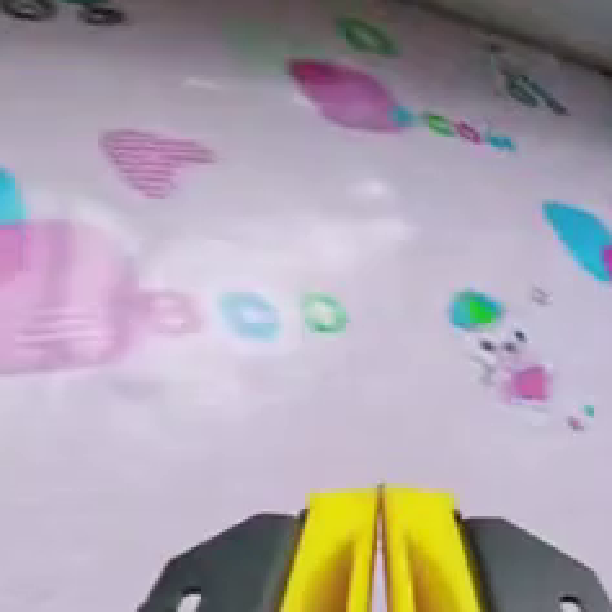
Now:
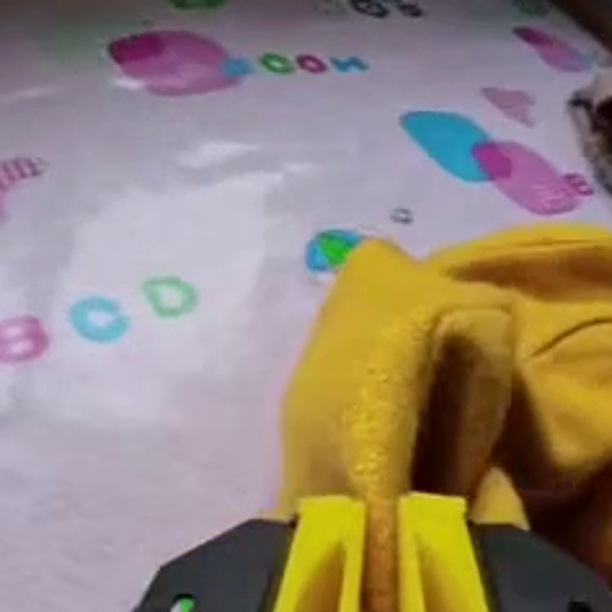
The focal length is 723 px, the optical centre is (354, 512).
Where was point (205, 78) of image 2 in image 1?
[373, 118]
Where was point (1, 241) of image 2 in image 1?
[164, 214]
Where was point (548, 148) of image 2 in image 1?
out of view
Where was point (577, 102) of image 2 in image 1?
out of view
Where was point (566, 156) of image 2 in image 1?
out of view
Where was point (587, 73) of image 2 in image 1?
out of view
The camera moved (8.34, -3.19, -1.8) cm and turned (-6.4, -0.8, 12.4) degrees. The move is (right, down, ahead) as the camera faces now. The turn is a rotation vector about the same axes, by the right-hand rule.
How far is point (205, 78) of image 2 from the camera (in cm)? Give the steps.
Match in image 1: (373, 118)
Lens distortion: too large to triangulate
Estimated depth ≈ 65.4 cm
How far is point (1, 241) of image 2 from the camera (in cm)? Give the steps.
Match in image 1: (164, 214)
Lens distortion: too large to triangulate
Estimated depth ≈ 48.5 cm
